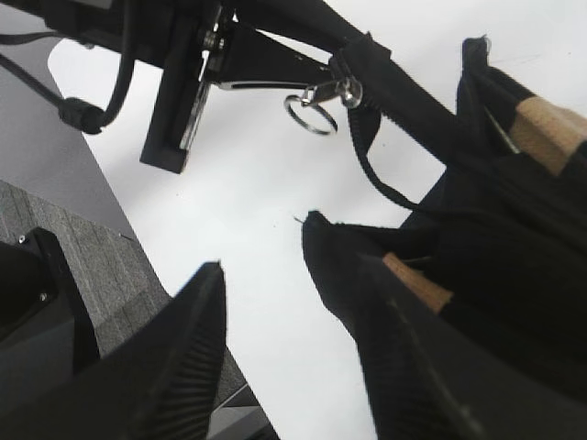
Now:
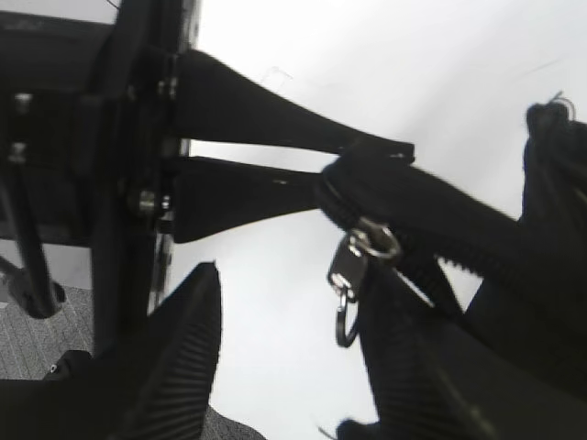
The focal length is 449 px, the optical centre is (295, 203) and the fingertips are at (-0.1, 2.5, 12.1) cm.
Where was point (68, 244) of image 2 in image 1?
[148, 62]
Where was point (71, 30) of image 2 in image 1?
out of view
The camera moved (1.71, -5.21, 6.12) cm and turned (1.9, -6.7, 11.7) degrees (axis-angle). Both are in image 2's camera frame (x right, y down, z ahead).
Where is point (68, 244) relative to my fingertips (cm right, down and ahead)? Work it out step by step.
In image 1: (148, 62)
Lens distortion: small
Without the rotation = (148, 62) rotated by (-1.9, 6.7, -11.7) degrees = (182, 109)
Parallax in y = 109 − 244 = -135 px
Pixels from centre = 109 − 203 = -94 px
Depth = (focal length × move down − pixels from centre × move ahead) ÷ parallax = (449 × (-5.21) − (-94) × 6.12) ÷ (-135) = (-2339.29 − (-575.28)) ÷ (-135) = -1764.01 ÷ (-135) = 13.1 cm
Right of the camera = (x − centre x) × depth ÷ focal length = (68 − 295) × 13.1 ÷ 449 = -6.6 cm
Down from the camera = (y − centre y) × depth ÷ focal length = (244 − 203) × 13.1 ÷ 449 = 1.2 cm
From the fingertips = (right, down, depth) − fingertips = (-6.6, 1.2, 13.1) − (-0.1, 2.5, 12.1) = (-6.5, -1.3, 1.0) cm
Between the fingers? no
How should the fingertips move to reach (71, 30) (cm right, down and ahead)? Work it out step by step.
In image 1: out of view, so can't triangulate
Estimated depth ≈ 12.4 cm
Right of the camera = (x − centre x) × depth ÷ focal length = (71 − 295) × 12.4 ÷ 449 = -6.2 cm
Down from the camera = (y − centre y) × depth ÷ focal length = (30 − 203) × 12.4 ÷ 449 = -4.8 cm
From the fingertips = (right, down, depth) − fingertips = (-6.2, -4.8, 12.4) − (-0.1, 2.5, 12.1) = (-6.1, -7.3, 0.3) cm
Between the fingers? no
